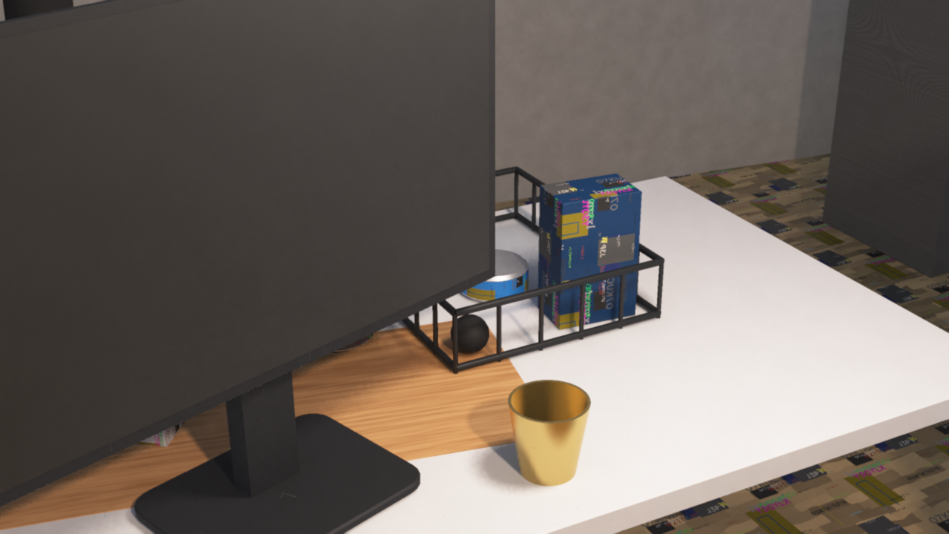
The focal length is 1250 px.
**how much further back is the ball at [471, 333] compared to the cup at [549, 440]
Answer in m.**
The depth of the ball at [471, 333] minus the depth of the cup at [549, 440] comes out to 0.23 meters.

**Determine whether pixel [669, 120] is located at a distance greater than 3 meters from the camera. Return a boolean.**
True

**pixel [293, 89] further than 1.3 meters from cam
Return a boolean.**
False

